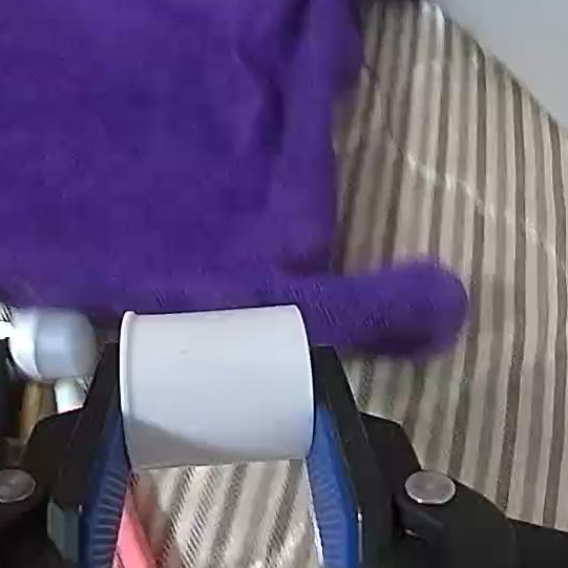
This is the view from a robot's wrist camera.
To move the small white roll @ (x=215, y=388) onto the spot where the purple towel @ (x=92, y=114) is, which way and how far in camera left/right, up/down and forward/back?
left by 5.3 cm, up by 6.7 cm and forward by 16.8 cm

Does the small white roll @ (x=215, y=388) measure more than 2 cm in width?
yep

